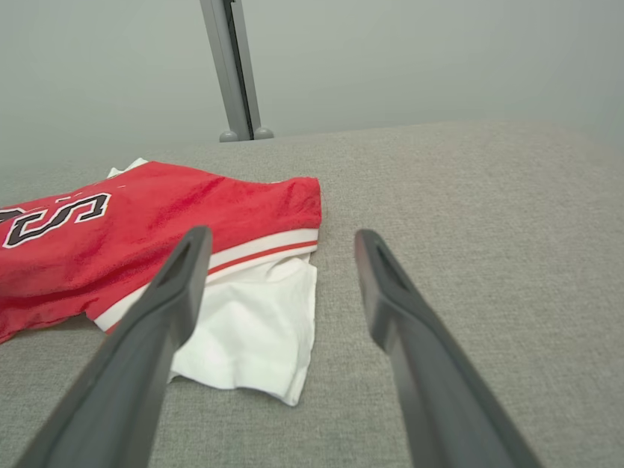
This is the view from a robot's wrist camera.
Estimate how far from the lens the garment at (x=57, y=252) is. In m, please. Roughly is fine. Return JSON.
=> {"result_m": 0.21}
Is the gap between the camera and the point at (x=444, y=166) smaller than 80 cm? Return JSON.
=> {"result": true}
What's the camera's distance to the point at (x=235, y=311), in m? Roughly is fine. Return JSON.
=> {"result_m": 0.21}
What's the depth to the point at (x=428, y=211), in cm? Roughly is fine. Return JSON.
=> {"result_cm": 30}
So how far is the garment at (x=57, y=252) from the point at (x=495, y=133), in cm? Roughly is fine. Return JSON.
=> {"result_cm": 42}
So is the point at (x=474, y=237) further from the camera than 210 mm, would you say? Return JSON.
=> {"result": true}
